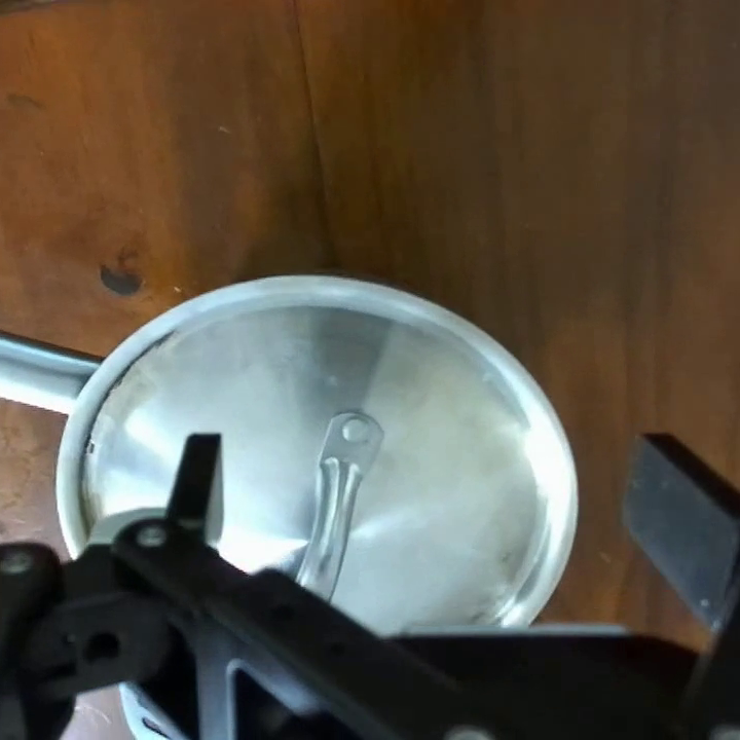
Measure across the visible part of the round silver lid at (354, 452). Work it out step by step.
Physical size ~ 18.1 cm
Edges: (92, 381), (575, 512)
Apparent size = sqrt((575 - 92)**2 + (512 - 381)**2) = 500 px
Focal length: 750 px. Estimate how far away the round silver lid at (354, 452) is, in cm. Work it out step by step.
Distance from the camera = focal length * physical size / apparent size = 750 * 18.1 / 500 = 27.2 cm
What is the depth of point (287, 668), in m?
0.08
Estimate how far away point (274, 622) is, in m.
0.09
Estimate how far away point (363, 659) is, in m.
0.08
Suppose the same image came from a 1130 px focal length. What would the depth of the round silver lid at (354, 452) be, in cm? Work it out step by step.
Distance from the camera = focal length * physical size / apparent size = 1130 * 18.1 / 500 = 40.9 cm
